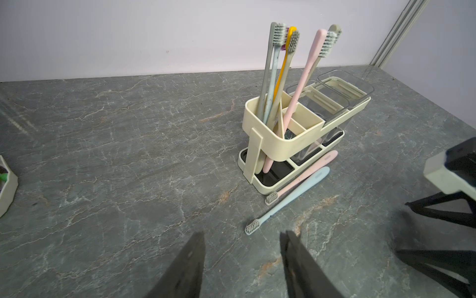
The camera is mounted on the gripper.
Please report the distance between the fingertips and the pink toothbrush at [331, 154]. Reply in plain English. Roughly 0.285 m.
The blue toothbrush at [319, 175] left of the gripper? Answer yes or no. No
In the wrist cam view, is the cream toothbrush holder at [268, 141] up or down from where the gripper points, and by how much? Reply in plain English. That's 0.007 m up, gripper frame.
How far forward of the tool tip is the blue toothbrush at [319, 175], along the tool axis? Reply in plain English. About 0.173 m, forward only.
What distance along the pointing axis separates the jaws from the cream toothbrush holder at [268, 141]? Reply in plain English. Approximately 0.112 m.
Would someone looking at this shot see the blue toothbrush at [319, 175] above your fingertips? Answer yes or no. Yes.
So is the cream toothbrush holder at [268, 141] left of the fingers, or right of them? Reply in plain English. My answer: right.
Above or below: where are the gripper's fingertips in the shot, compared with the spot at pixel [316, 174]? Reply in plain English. The gripper's fingertips appear below the spot at pixel [316, 174] in the shot.
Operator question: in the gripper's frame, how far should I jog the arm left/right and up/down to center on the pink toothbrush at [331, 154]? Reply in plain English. The gripper should go 0.174 m right and 0.068 m down.
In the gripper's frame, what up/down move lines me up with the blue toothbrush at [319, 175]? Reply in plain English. The up/down move of the end effector in its own frame that lines it up with the blue toothbrush at [319, 175] is 0.082 m down.
